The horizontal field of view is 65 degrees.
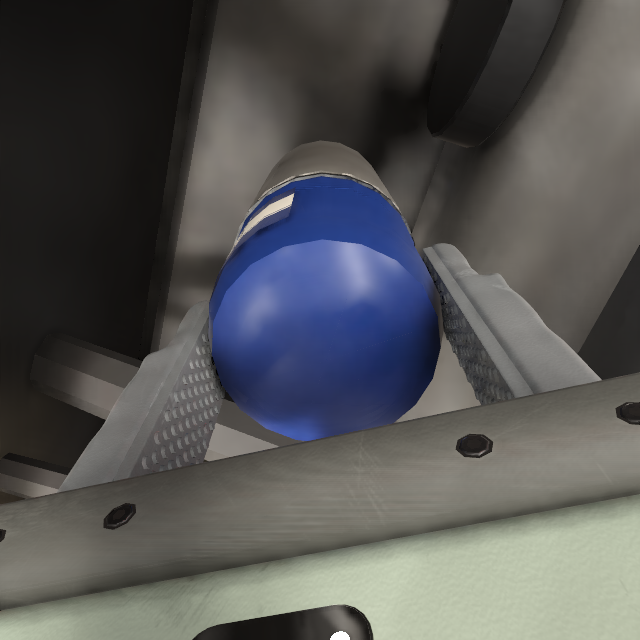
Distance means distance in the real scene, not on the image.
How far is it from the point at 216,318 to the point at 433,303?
6.3 cm

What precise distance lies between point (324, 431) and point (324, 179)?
9.8 cm

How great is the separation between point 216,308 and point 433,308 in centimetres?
6.3

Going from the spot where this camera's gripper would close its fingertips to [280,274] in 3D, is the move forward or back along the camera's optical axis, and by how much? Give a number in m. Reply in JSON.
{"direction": "back", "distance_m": 0.049}

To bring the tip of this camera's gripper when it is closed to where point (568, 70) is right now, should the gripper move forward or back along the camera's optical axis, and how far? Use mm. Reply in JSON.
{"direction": "forward", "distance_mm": 38}

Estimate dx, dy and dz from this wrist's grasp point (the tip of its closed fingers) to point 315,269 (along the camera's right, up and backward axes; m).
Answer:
(-0.003, 0.007, 0.050)

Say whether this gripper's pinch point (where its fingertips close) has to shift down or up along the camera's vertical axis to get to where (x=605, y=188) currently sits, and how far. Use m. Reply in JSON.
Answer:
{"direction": "up", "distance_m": 0.041}

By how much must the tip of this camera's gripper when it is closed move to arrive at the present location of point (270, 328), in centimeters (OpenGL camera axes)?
(-1.6, -0.8, 4.4)

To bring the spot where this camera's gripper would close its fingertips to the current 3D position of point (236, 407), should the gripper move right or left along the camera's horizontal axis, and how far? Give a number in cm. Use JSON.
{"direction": "left", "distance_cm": 4.9}

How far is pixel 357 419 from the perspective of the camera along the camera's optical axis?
0.507ft

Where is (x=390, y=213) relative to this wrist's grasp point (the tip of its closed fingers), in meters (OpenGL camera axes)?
(0.025, 0.035, -0.008)

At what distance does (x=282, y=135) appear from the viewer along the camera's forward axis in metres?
0.418

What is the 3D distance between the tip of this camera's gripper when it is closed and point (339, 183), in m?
0.049

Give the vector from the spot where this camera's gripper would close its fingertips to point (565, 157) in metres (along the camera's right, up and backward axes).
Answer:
(0.100, 0.061, -0.024)

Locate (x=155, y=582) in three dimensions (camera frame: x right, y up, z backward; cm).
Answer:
(-2.0, -3.2, -6.1)

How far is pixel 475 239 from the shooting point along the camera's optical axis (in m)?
0.278

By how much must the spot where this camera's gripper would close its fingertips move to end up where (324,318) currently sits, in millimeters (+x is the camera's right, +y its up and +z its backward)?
(-1, -6, 46)

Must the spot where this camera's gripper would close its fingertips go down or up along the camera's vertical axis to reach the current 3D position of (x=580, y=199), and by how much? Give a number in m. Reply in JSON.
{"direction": "up", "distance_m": 0.040}

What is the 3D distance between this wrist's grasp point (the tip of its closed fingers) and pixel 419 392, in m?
0.050

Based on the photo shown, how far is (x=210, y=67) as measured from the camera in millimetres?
397
